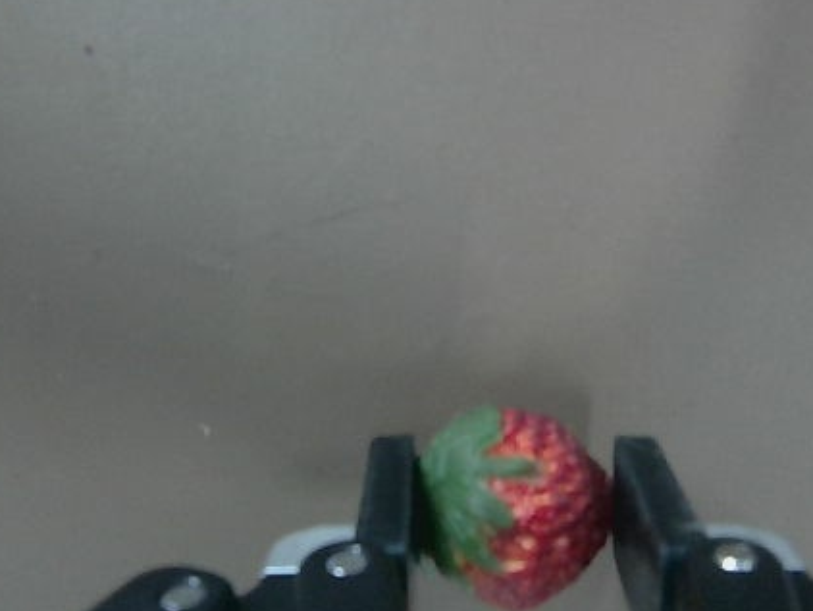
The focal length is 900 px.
Q: How wide is the strawberry at (519,498), so I know how far to open the claw (centimetres)?
A: About 3.0 cm across.
